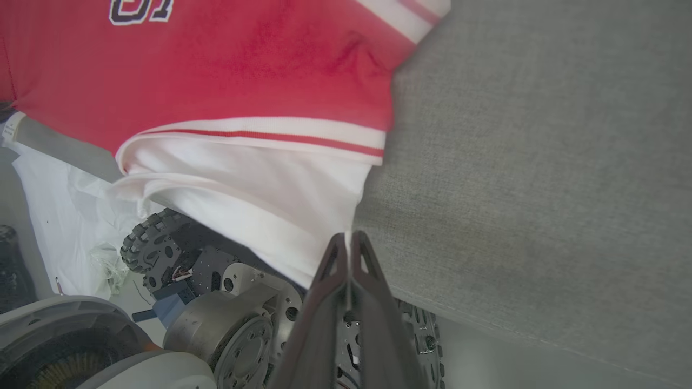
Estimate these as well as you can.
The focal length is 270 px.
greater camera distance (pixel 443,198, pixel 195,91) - pixel 195,91
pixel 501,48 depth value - 9.6 centimeters
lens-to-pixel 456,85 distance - 10.5 centimeters
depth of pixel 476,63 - 10.1 centimeters
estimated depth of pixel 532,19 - 9.1 centimeters
